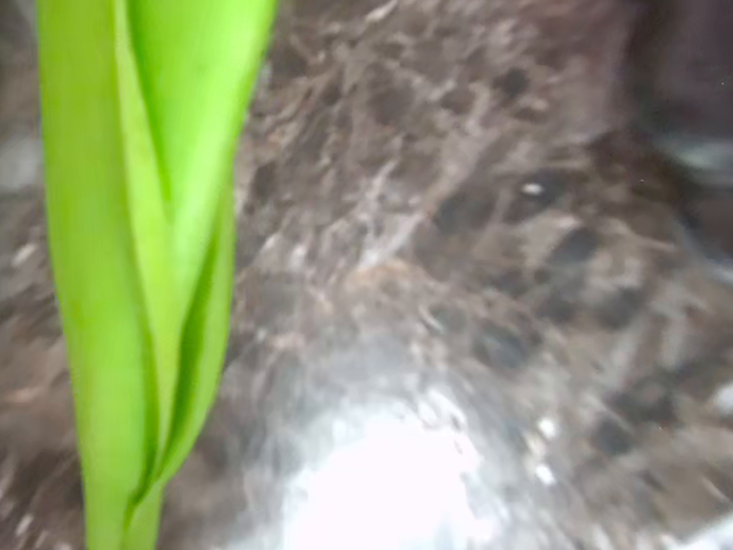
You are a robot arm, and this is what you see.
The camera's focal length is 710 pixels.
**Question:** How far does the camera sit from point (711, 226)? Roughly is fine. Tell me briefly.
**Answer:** Maybe 119 millimetres.

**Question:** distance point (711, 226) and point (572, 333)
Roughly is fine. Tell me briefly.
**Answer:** Around 21 millimetres, point to point.

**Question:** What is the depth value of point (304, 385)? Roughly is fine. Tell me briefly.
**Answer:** 106 millimetres or so.

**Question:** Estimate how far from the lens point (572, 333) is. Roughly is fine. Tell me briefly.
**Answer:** 116 millimetres or so.

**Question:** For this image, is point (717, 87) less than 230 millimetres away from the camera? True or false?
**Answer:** True.

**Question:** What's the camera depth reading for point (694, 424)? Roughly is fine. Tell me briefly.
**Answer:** That's 123 millimetres.

